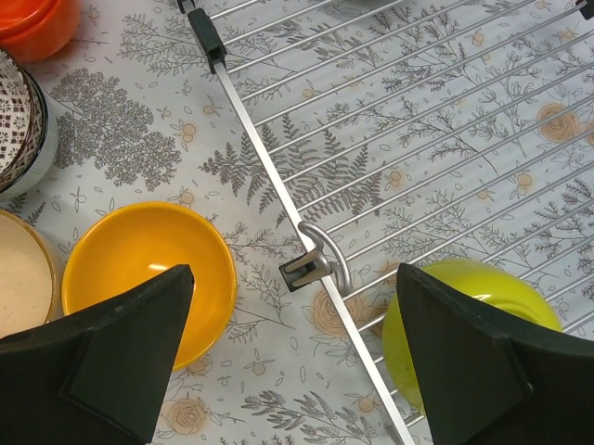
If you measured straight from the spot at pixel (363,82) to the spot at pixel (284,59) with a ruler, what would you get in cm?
7.3 centimetres.
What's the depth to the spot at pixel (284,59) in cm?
32.5 centimetres.
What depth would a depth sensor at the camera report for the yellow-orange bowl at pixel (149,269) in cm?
26.8 centimetres.
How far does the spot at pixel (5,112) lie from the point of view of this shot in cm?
22.6 centimetres.
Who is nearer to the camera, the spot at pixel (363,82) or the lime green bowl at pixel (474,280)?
The lime green bowl at pixel (474,280).
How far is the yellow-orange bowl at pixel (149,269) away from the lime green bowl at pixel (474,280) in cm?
22.2 centimetres.
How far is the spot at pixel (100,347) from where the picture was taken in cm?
8.0 centimetres.
